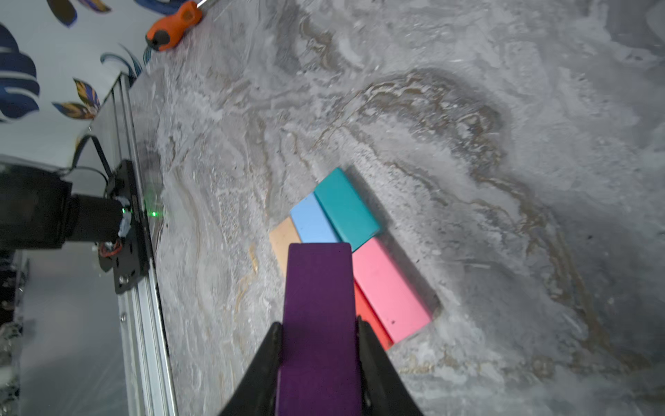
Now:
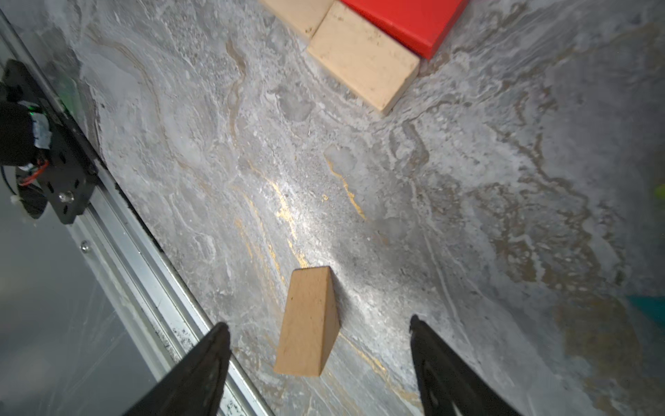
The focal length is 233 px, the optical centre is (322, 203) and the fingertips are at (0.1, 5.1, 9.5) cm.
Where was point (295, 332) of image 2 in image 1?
out of view
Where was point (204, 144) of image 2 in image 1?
[217, 301]
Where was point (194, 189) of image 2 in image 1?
[202, 328]
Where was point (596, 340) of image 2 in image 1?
out of view
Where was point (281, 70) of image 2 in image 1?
[276, 289]
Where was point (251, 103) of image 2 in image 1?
[253, 297]
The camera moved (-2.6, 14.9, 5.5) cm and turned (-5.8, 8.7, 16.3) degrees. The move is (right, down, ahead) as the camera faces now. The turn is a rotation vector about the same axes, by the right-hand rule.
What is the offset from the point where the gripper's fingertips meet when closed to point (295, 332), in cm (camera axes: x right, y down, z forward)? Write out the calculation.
Match in image 1: out of view, so can't triangulate
Estimated depth ≈ 13.2 cm
Right of the camera ≈ -1.5 cm
Down from the camera ≈ 6.8 cm
Offset = (right, down, depth) - fingertips = (-1.5, 6.8, 13.2) - (0.1, 5.1, 9.5) = (-1.6, 1.7, 3.7) cm
Is that point where the fingertips would close? no
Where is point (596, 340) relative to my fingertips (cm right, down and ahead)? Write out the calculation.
Match in image 1: out of view, so can't triangulate
Estimated depth ≈ 11.0 cm
Right of the camera ≈ 13.0 cm
Down from the camera ≈ 6.1 cm
Offset = (right, down, depth) - fingertips = (13.0, 6.1, 11.0) - (0.1, 5.1, 9.5) = (12.9, 1.0, 1.5) cm
Is that point where the fingertips would close? no
